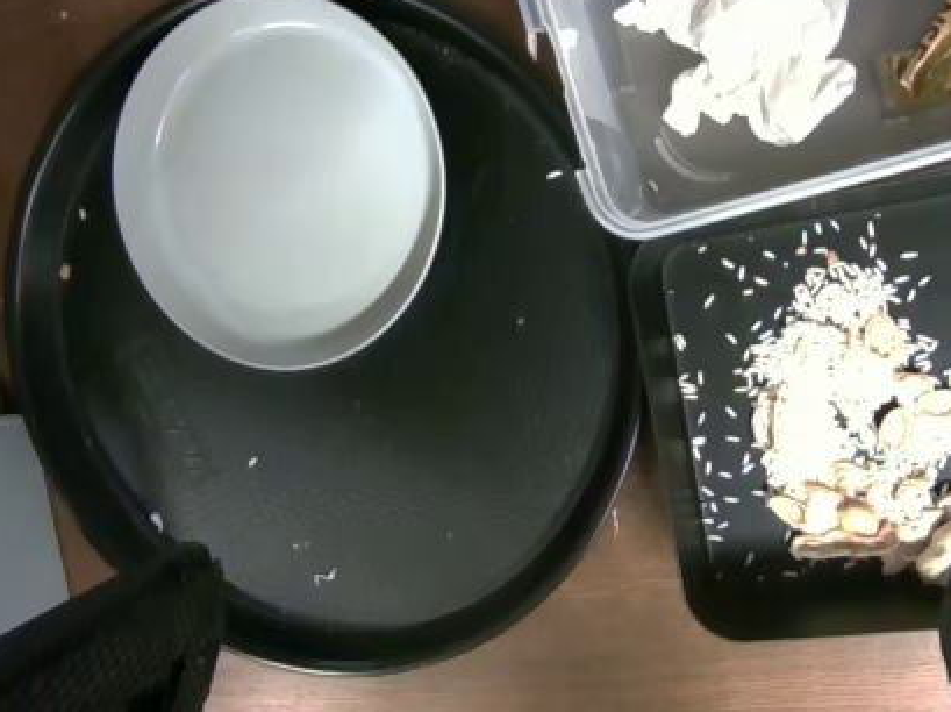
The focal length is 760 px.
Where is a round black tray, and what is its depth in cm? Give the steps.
Location: (440, 450)
Endpoints: (180, 1), (458, 649)
Size in the image = √((458 - 180)² + (649 - 1)²) = 705 px
Actual size ≈ 36.4 cm
Distance from the camera = focal length · actual size / size in the image = 760 · 36.4 / 705 = 39.2 cm
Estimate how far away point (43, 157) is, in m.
0.412
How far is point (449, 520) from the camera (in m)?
0.399
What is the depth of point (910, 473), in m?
0.343
